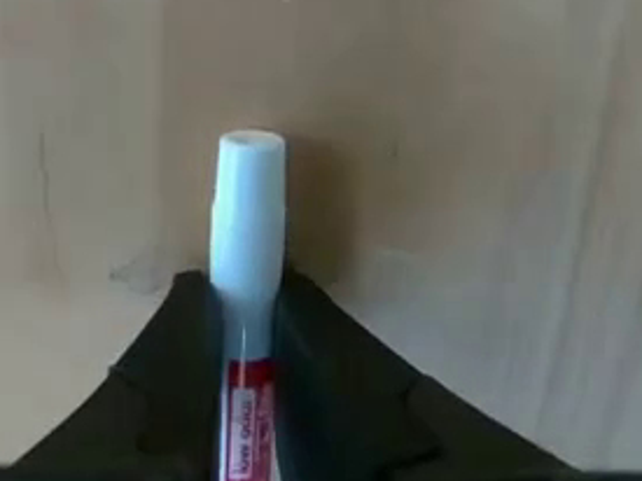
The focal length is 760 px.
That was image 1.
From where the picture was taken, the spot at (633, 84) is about 3.1 inches away.
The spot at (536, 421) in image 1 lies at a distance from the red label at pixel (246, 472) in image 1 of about 1.4 inches.
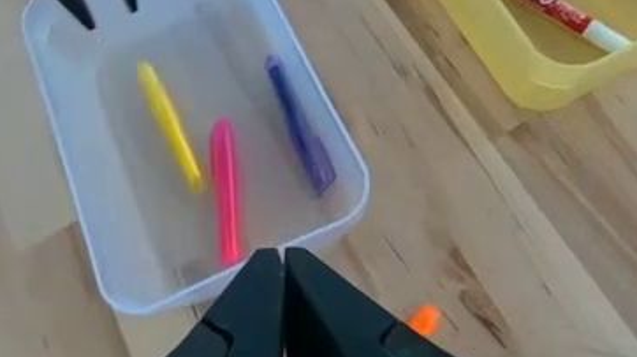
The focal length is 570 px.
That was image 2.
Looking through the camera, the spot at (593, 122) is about 12.2 inches away.
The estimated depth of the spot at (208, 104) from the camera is 13.1 inches.
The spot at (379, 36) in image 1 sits 3.0 inches from the camera.
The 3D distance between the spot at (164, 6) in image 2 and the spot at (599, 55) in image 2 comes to 9.5 inches.
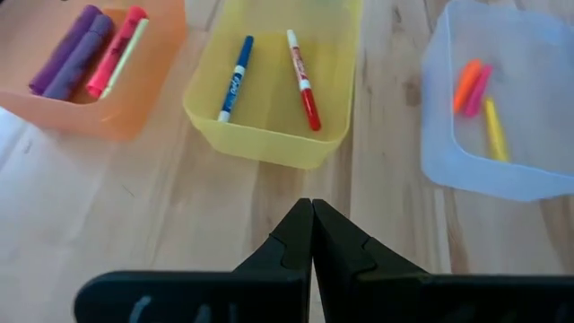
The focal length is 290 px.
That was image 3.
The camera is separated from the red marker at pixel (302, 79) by 11.8 inches.
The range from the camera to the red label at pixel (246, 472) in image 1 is 3.8 inches.
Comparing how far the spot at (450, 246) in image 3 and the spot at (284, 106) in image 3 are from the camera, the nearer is the spot at (450, 246) in image 3.
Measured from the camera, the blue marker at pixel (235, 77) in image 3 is 11.6 inches away.
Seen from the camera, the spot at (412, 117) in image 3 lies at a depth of 12.0 inches.
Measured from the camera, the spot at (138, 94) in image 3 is 10.2 inches away.
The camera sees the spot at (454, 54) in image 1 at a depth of 3.0 inches.
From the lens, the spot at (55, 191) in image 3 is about 9.7 inches away.
